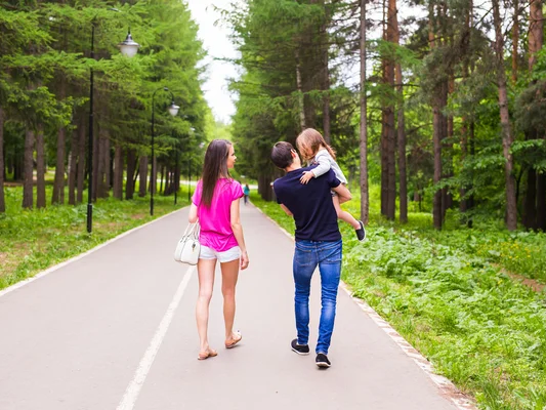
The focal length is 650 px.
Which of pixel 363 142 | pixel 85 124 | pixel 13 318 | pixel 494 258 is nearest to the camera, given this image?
pixel 13 318

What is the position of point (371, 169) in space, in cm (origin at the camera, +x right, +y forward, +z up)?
(765, 5020, 275)

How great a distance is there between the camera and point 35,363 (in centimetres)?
600

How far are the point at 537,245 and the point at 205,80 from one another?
36.2m

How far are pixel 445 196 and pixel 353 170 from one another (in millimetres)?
13874

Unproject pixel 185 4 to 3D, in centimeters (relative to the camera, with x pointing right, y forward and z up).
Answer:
(-604, 4497, 1389)

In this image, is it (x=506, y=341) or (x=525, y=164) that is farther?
(x=525, y=164)

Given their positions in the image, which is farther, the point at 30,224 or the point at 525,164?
the point at 525,164

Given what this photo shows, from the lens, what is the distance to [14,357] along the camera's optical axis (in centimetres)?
621

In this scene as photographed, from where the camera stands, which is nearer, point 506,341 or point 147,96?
point 506,341

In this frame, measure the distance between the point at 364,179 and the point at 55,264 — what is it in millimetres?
14510

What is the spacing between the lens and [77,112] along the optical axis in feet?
100

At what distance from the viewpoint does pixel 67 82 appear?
23.9 m

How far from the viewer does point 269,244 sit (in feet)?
60.0

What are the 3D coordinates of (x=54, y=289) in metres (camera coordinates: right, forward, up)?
(-3.41, 10.18, -1.32)

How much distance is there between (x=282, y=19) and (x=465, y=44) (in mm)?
7182

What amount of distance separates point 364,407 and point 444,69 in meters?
18.5

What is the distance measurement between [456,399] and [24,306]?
19.9 feet

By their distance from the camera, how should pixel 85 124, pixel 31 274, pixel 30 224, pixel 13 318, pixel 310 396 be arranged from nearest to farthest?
pixel 310 396
pixel 13 318
pixel 31 274
pixel 30 224
pixel 85 124

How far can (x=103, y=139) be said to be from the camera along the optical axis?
3922cm

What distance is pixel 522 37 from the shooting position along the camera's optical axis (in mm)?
26224

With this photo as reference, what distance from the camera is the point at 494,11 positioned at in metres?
21.5

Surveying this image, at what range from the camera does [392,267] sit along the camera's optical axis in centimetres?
1244
